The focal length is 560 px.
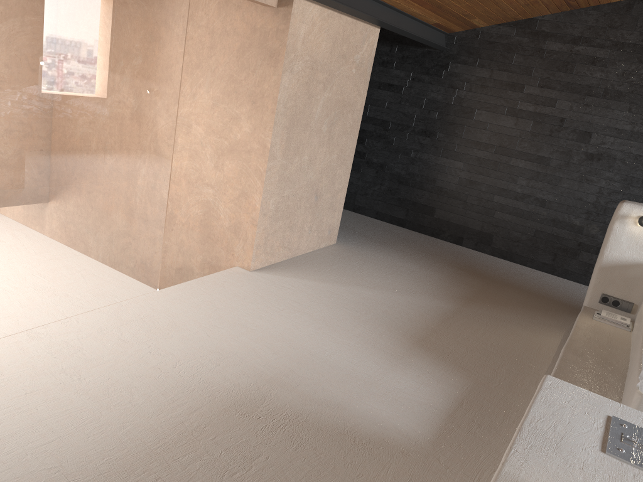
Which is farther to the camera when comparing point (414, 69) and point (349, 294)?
point (414, 69)

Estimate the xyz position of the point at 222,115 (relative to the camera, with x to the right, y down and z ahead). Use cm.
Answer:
(-78, -98, 442)

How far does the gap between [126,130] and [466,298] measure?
10.3ft

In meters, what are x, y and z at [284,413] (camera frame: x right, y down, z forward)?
(-0.19, 0.87, 2.78)

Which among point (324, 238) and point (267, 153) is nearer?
point (267, 153)

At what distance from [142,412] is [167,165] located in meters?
1.63

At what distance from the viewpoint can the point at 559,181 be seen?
19.4 ft

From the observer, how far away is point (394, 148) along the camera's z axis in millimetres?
6766

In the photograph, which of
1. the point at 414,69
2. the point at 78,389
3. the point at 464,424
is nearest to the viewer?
the point at 78,389

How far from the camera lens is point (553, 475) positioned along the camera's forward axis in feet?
5.76

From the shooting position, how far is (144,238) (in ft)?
11.8

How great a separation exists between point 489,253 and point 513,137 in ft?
4.39

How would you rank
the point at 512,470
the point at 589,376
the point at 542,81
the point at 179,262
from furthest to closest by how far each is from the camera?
1. the point at 542,81
2. the point at 179,262
3. the point at 589,376
4. the point at 512,470

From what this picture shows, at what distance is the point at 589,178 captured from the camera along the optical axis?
5774 mm

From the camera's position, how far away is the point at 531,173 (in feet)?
19.8

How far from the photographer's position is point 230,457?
240 centimetres

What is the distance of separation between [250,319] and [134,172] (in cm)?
119

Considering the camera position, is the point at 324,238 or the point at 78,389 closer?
the point at 78,389

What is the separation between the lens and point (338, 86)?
4804mm

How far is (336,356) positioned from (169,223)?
2220 mm

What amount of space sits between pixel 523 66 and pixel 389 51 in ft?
5.12

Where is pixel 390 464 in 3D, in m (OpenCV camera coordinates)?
(0.32, 1.03, 2.56)

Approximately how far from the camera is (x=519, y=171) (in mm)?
6105
